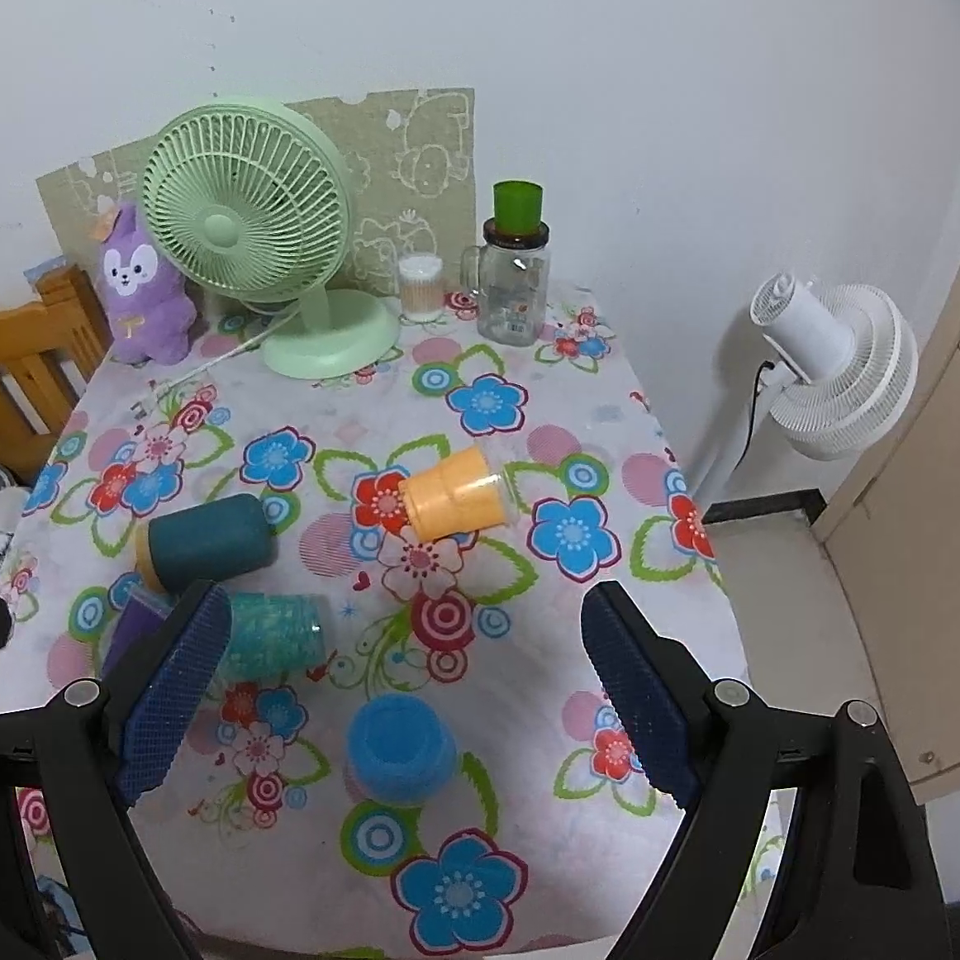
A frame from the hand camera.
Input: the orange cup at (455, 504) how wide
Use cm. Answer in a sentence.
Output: In reality, the orange cup at (455, 504) is 7.9 centimeters wide.
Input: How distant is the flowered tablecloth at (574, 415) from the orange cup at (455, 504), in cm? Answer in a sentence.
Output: The direct distance between the orange cup at (455, 504) and the flowered tablecloth at (574, 415) works out to 19.9 centimeters.
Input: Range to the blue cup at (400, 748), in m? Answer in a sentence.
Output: The blue cup at (400, 748) sits 0.241 meters from the camera.
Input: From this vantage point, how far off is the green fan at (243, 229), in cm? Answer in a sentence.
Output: Looking through the camera, the green fan at (243, 229) is about 39.3 centimeters away.
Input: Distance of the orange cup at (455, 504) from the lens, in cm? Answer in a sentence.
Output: The distance between the lens and the orange cup at (455, 504) is 38.3 centimeters.
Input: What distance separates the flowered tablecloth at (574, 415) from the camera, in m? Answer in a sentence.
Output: The flowered tablecloth at (574, 415) is at a depth of 0.505 meters.
